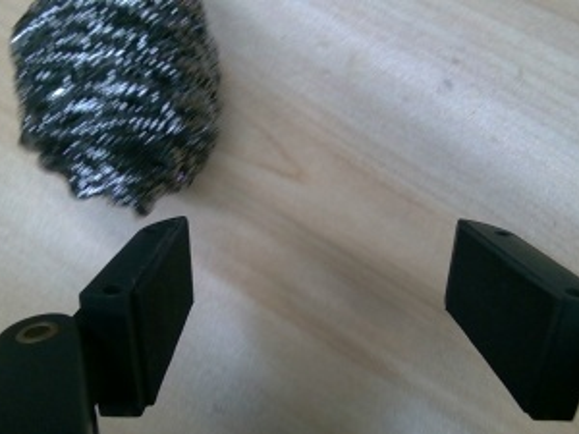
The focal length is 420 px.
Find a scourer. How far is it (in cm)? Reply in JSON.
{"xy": [116, 56], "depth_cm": 9.2}
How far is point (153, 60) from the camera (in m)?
0.095
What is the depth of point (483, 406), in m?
0.133
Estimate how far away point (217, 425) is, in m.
0.139
